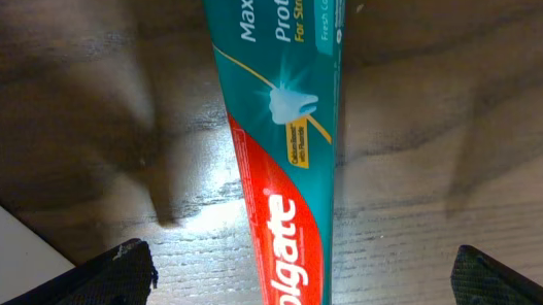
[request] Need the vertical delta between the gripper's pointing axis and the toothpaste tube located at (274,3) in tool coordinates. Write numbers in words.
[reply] up by seven centimetres
